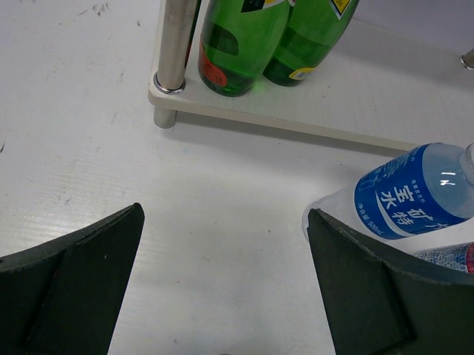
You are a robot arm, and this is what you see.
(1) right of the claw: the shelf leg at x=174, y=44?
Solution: no
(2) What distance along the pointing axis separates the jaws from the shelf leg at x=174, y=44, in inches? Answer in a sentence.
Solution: Counting only the direction the gripper points, the shelf leg at x=174, y=44 is ahead of the jaw tips by 5.7 in.
